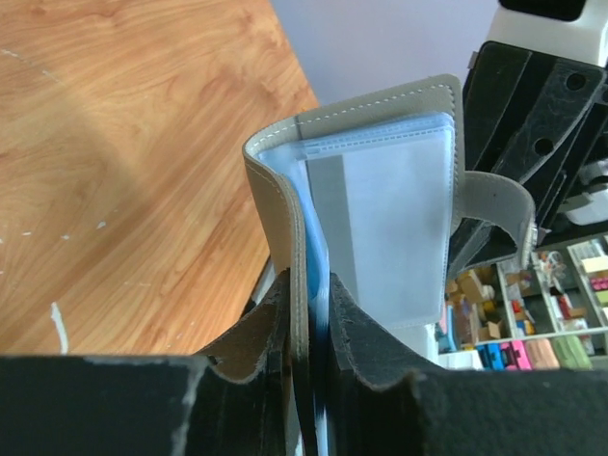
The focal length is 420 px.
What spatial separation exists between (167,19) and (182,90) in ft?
0.225

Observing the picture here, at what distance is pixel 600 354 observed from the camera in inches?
151.69

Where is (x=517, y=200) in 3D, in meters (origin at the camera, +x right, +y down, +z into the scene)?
(0.088, -0.012, 0.169)

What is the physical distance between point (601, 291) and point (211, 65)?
15.505 feet

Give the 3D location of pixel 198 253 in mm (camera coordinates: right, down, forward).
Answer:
(-85, 20, 338)

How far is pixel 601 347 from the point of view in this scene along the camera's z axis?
3.845m

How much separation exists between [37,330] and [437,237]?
0.204 meters

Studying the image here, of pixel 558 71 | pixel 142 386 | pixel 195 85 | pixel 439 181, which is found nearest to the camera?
pixel 142 386

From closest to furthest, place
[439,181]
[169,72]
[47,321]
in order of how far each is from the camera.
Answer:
[439,181], [47,321], [169,72]

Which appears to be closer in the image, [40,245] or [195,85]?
[40,245]

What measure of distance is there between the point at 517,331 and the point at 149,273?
4497 mm

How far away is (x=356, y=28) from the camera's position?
2.148 feet

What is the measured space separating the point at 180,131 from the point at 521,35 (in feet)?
0.867

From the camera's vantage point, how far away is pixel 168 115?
13.74 inches

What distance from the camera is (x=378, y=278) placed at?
6.96 inches

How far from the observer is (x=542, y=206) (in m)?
0.215

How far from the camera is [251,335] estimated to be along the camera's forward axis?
0.089m

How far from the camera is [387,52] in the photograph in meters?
0.664

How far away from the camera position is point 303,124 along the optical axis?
14.3 centimetres

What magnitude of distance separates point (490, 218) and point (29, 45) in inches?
11.00

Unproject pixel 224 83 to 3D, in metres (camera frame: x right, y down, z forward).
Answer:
(-0.083, -0.152, 0.442)

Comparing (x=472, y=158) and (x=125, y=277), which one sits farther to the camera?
(x=125, y=277)

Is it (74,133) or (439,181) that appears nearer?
(439,181)
